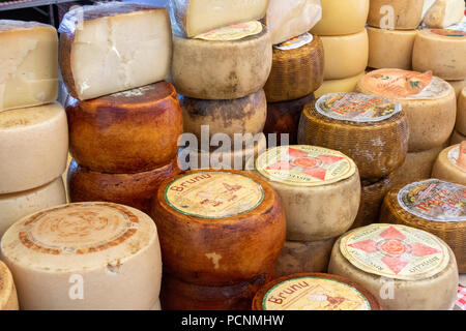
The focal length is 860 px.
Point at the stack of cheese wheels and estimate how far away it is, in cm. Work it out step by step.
Location: (216, 238)
Edges: (201, 308), (232, 170)
Size in pixels = sqrt((232 - 201)**2 + (308 - 170)**2) = 141 px
True size ~ 21.2 cm
Depth = focal length * true size / size in pixels = 860 * 21.2 / 141 = 129.3 cm
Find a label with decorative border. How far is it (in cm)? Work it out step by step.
Location: (314, 296)
Edges: (265, 295), (367, 299)
Size in pixels = sqrt((367 - 265)**2 + (299 - 295)**2) = 102 px
True size ~ 14.8 cm
Depth = focal length * true size / size in pixels = 860 * 14.8 / 102 = 124.8 cm
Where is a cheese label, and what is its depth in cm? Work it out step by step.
Location: (395, 251)
Edges: (340, 244), (448, 259)
Size in pixels = sqrt((448 - 340)**2 + (259 - 244)**2) = 109 px
True size ~ 17.5 cm
Depth = focal length * true size / size in pixels = 860 * 17.5 / 109 = 138.1 cm
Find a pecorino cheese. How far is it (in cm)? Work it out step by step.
Location: (125, 129)
Edges: (69, 140), (182, 119)
Size in pixels = sqrt((182 - 69)**2 + (140 - 119)**2) = 115 px
True size ~ 17.8 cm
Depth = focal length * true size / size in pixels = 860 * 17.8 / 115 = 133.1 cm
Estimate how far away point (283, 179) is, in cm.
142.3
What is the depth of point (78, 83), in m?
1.308
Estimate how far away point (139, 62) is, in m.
1.365
